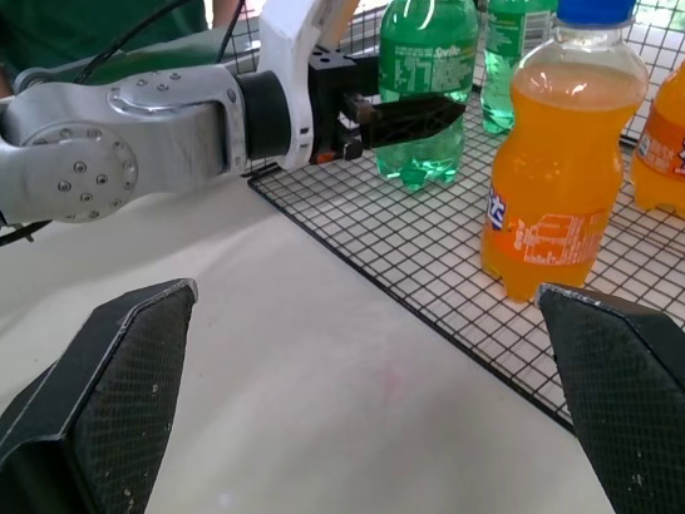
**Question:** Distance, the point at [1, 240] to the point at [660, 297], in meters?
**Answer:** About 0.353 meters apart.

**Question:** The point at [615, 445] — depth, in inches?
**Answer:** Somewhere near 3.0 inches.

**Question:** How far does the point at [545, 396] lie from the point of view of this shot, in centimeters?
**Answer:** Roughly 23.1 centimeters from the viewpoint.

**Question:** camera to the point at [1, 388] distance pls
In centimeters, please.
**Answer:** About 25.6 centimeters from the camera.

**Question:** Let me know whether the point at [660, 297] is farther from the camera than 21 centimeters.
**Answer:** yep

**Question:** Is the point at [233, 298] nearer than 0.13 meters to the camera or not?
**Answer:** nope

